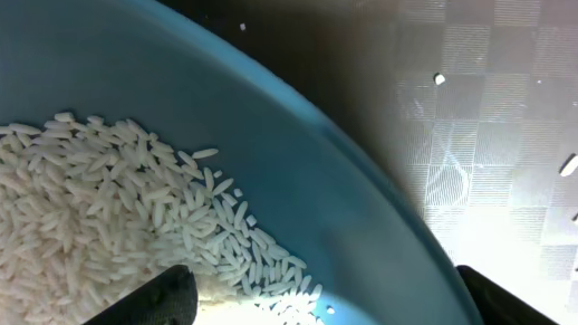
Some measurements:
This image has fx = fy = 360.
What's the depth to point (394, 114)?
3.8 inches.
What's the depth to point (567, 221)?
4.0 inches.
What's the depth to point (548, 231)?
4.1 inches.
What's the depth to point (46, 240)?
3.9 inches.
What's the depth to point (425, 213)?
4.1 inches.
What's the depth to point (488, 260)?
4.2 inches.
